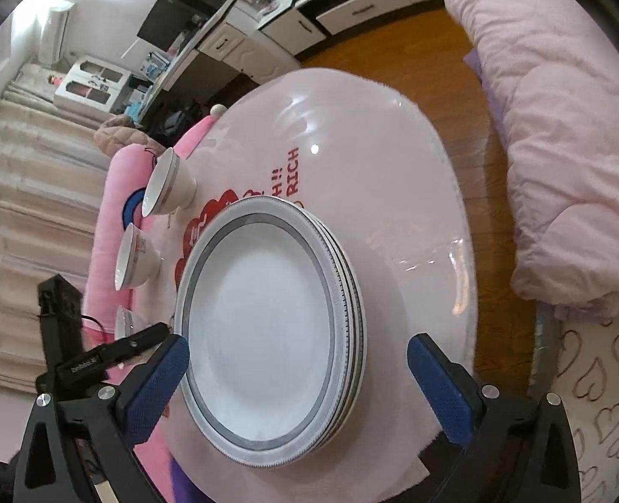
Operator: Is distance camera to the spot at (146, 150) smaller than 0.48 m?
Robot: nope
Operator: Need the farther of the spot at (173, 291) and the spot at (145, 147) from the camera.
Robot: the spot at (145, 147)
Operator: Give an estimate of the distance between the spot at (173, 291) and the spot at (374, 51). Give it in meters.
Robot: ~1.554 m
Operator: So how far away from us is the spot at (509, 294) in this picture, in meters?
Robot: ~0.584 m
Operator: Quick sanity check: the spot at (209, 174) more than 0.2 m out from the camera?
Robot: yep
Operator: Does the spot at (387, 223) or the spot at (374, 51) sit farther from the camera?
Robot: the spot at (374, 51)
